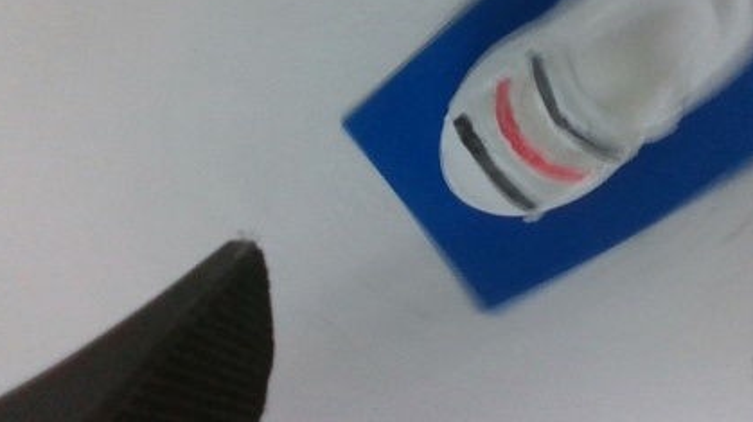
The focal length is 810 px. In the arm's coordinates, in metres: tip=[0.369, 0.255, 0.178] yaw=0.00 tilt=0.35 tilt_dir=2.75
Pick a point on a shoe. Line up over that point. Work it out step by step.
Shoe: pixel (613, 70)
Going straight down, the gripper lands at: (627, 124)
Gap right in the image ~ -0.004 m
Gap up in the image ~ 0.016 m
Image right, in the arm's axes = (cos(yaw), sin(yaw)) = (cos(0.00), sin(0.00)) = (1.000, 0.000)
Image up, in the arm's axes = (-sin(yaw), cos(yaw)) = (0.000, 1.000)
Move = gap right * image right + gap up * image up = -0.004 * (1.000, 0.000) + 0.016 * (0.000, 1.000) = (-0.004, 0.016) m
Goal = tip + move = (0.369, 0.255) + (-0.004, 0.016) = (0.365, 0.271) m
Distance to move = sqrt((-0.004)**2 + 0.016**2) = 0.016 m
Lined up before the move (within 0.02 m)? 0.016 < 0.02, so yes
